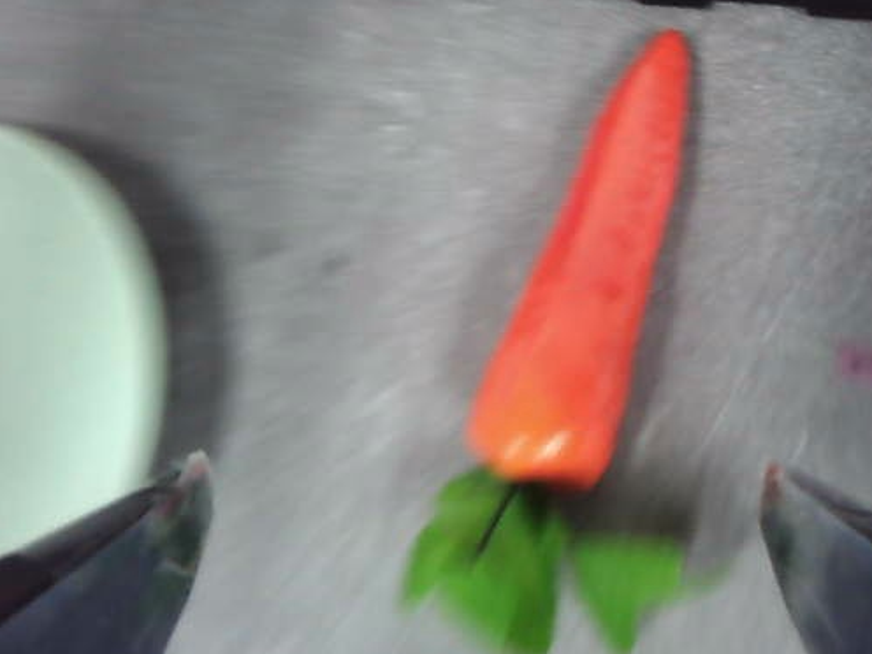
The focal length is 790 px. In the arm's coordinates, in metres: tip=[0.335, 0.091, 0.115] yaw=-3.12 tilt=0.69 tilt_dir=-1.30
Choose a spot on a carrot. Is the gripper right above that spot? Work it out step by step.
Carrot: at (544, 421)
Where the gripper would land: (539, 510)
Gap right in the picture ≈ 0.002 m
Gap up in the picture ≈ 0.021 m
Picture right, in the arm's axes = (cos(yaw), sin(yaw)) = (cos(-3.12), sin(-3.12)) = (-1.000, -0.022)
Picture up, in the arm's axes = (-sin(yaw), cos(yaw)) = (0.022, -1.000)
Move = gap right · picture right + gap up · picture up = 0.002 · (-1.000, -0.022) + 0.021 · (0.022, -1.000) = (-0.002, -0.021) m
Goal = tip + move = (0.335, 0.091) + (-0.002, -0.021) = (0.333, 0.070) m
Length of the move = √((-0.002)² + (-0.021)²) = 0.021 m
Lined up (within 0.02 m)? 0.021 ≥ 0.02, so no
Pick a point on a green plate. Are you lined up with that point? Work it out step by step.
Green plate: at (41, 310)
Where the gripper would land: (539, 510)
Gap right in the picture ≈ -0.171 m
Gap up in the picture ≈ 0.068 m
Picture right, in the arm's axes = (cos(yaw), sin(yaw)) = (cos(-3.12), sin(-3.12)) = (-1.000, -0.022)
Picture up, in the arm's axes = (-sin(yaw), cos(yaw)) = (0.022, -1.000)
Move = gap right · picture right + gap up · picture up = -0.171 · (-1.000, -0.022) + 0.068 · (0.022, -1.000) = (0.172, -0.064) m
Goal = tip + move = (0.335, 0.091) + (0.172, -0.064) = (0.507, 0.027) m
Length of the move = √(0.172² + (-0.064)²) = 0.184 m
Lined up (within 0.02 m)? 0.184 ≥ 0.02, so no
